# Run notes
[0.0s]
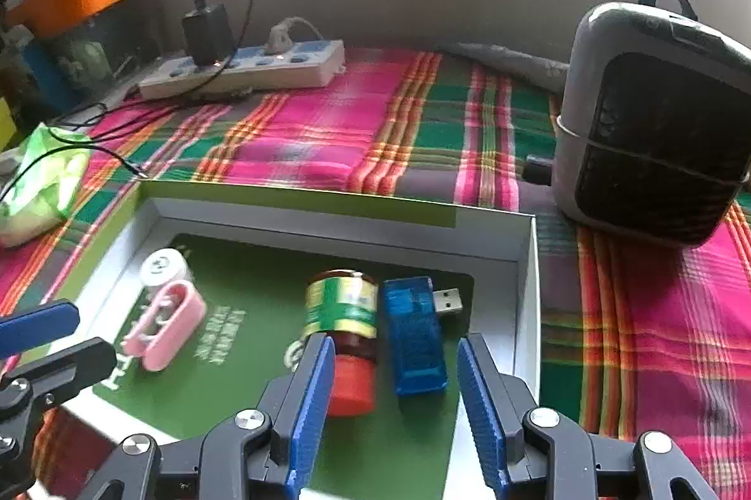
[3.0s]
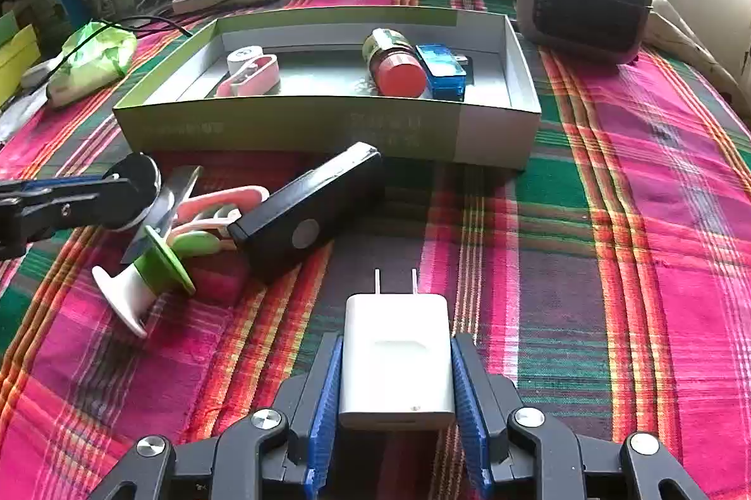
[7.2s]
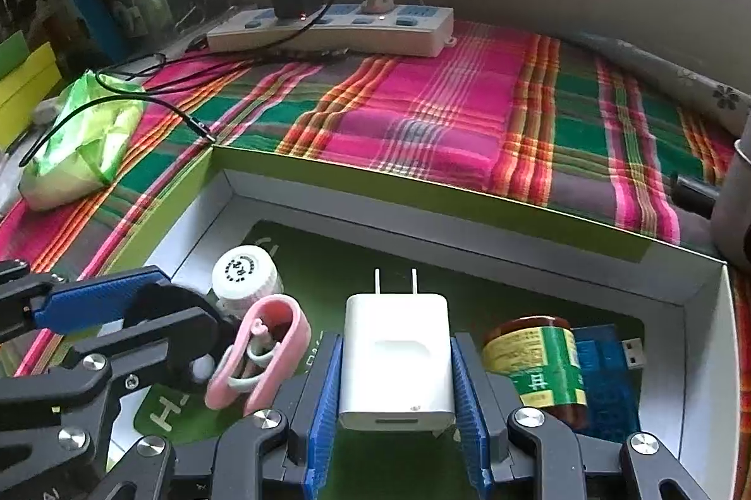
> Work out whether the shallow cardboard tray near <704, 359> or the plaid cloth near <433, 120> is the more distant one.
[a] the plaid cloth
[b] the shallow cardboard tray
[a] the plaid cloth
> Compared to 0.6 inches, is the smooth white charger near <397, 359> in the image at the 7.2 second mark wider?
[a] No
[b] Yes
[b] Yes
